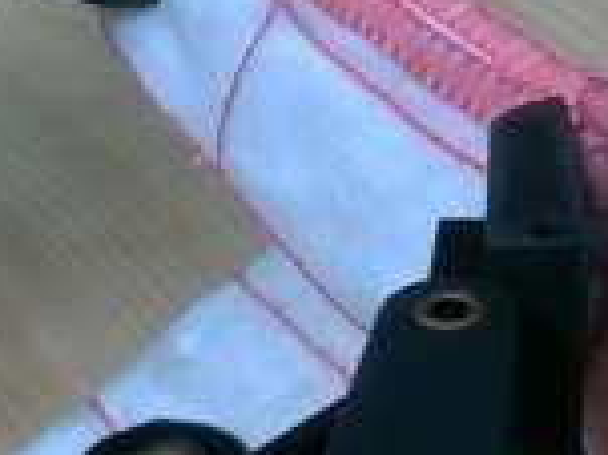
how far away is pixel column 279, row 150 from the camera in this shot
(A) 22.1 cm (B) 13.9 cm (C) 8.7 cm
B
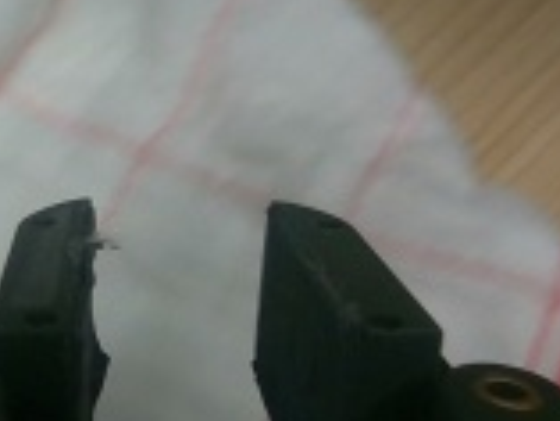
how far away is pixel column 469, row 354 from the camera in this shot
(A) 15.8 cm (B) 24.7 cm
A
